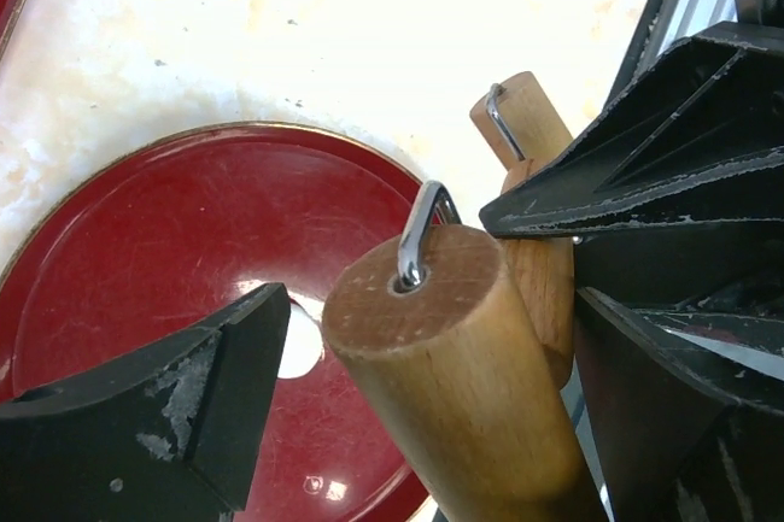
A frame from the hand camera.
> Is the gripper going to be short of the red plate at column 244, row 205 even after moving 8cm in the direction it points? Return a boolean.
True
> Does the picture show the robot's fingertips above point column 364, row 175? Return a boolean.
False.
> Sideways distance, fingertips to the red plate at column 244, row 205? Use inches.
Left by 4.5in.
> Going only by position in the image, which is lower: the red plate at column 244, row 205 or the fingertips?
The fingertips.
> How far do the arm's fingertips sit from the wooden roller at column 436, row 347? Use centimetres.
6.1cm.
